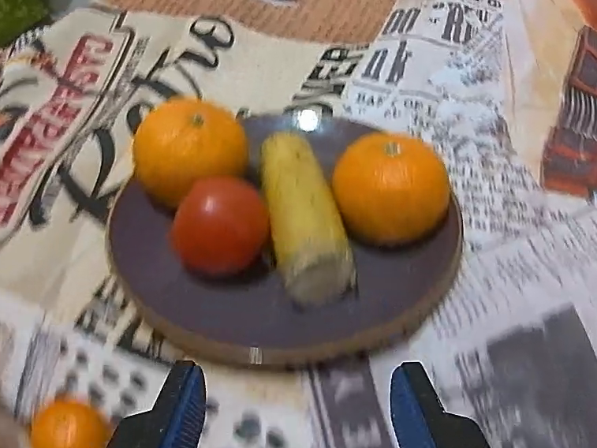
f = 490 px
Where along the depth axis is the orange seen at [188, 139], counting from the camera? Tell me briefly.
I'd say 25.1cm.
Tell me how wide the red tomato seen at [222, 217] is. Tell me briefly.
4.4cm or so.
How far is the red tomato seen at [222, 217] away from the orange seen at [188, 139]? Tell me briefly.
It comes to 5.7cm.
